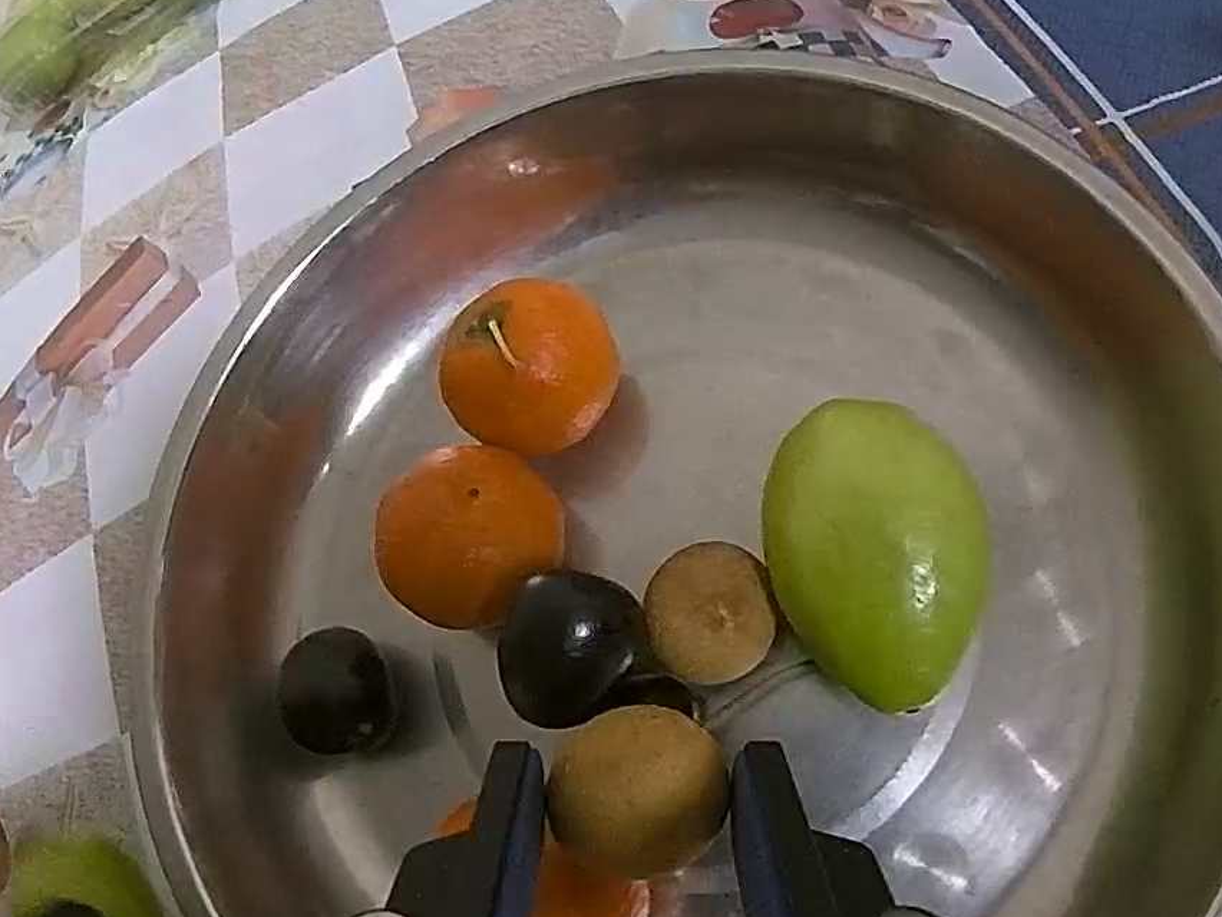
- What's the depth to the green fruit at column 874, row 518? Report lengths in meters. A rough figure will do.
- 0.14 m.
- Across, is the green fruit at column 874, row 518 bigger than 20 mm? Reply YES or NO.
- YES.
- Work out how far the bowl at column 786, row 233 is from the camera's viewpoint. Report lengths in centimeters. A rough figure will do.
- 19 cm.
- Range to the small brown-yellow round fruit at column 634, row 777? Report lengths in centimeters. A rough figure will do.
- 12 cm.
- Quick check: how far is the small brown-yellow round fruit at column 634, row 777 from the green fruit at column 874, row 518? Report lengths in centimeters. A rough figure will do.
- 6 cm.
